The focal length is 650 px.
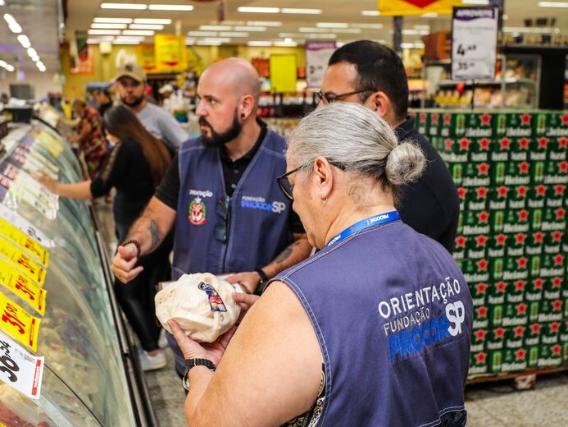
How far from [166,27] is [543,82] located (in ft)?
57.2

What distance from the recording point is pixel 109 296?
165 inches

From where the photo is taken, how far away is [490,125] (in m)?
3.80

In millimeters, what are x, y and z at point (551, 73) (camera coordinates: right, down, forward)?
(2384, -1247, 5859)

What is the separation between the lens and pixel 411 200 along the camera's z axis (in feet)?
6.87

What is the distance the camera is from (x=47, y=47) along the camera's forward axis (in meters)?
12.1

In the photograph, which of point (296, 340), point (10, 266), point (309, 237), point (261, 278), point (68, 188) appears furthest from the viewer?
point (68, 188)

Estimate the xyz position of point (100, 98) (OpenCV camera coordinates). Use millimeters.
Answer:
(-2760, -1719, 9774)

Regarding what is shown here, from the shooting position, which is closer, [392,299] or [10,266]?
[392,299]

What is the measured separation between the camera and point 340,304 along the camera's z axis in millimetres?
1200

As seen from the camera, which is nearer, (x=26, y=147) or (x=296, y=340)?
(x=296, y=340)

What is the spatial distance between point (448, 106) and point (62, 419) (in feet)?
33.5

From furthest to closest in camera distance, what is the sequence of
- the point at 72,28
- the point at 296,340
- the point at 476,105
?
the point at 72,28
the point at 476,105
the point at 296,340

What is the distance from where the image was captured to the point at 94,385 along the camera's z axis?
77.3 inches

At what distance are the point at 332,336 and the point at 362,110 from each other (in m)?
0.51

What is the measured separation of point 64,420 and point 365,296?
0.81m

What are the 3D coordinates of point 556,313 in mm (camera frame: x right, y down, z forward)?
(1721, 630, 4154)

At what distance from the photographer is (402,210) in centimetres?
208

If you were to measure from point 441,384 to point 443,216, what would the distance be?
863 mm

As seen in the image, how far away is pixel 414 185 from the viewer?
83.2 inches

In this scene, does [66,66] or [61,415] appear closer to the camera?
[61,415]

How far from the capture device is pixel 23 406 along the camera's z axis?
1.42 m

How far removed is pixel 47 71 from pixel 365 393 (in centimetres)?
3231
